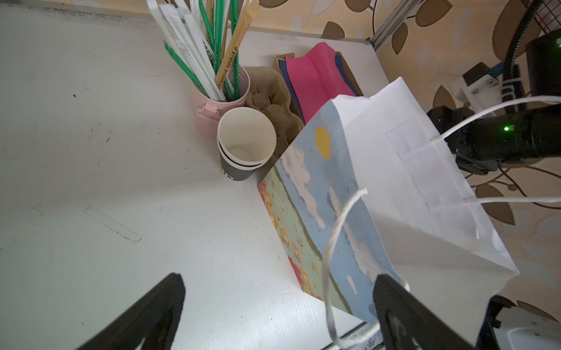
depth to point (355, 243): 17 centimeters
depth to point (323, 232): 23 centimeters
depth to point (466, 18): 53 centimeters
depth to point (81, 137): 33 centimeters
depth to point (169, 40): 25 centimeters
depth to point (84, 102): 34 centimeters
